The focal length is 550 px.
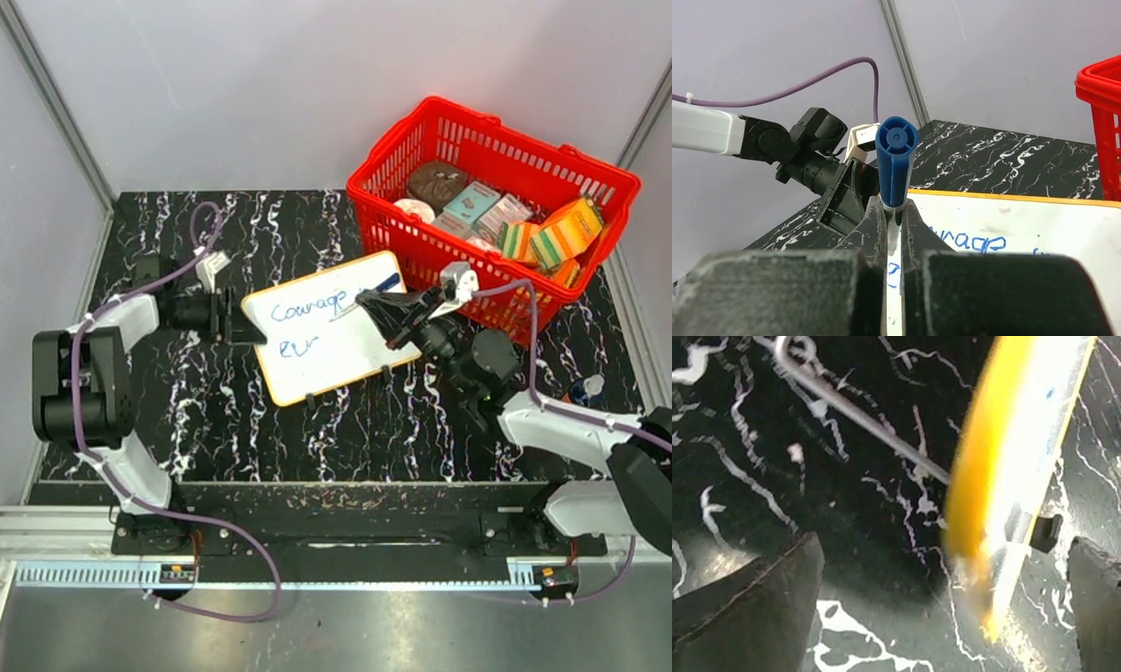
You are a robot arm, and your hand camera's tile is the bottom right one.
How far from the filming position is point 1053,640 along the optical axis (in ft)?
1.082

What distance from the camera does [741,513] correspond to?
202 mm

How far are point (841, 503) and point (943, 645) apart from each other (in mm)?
93

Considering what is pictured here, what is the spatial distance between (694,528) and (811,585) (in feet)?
0.226

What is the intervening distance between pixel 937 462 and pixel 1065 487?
112 millimetres

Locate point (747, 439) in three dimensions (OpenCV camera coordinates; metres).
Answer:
(-0.053, -0.024, 0.202)

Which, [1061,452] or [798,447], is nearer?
[798,447]

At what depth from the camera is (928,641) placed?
0.862 feet

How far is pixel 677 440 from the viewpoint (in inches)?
7.36

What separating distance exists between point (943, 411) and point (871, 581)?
0.088 metres

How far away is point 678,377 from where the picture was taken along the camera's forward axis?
7.33 inches

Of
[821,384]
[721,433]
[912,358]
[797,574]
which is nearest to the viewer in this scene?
[797,574]

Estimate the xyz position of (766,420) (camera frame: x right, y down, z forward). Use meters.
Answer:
(-0.048, -0.031, 0.207)

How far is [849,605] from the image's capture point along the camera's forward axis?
0.233 metres

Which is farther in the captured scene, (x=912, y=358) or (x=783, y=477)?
(x=912, y=358)

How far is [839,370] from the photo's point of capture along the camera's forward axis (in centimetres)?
22.6

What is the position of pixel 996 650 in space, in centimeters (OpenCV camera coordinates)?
(5.5, 7.9, 29.6)

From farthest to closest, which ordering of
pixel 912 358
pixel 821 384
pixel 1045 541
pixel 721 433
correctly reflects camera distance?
pixel 1045 541
pixel 912 358
pixel 821 384
pixel 721 433

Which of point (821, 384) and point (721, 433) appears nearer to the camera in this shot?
point (721, 433)

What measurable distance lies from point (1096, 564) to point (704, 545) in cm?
13.2

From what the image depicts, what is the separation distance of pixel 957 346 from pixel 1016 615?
0.151 metres

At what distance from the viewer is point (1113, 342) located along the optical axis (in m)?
0.366

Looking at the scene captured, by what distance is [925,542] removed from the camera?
0.260 metres
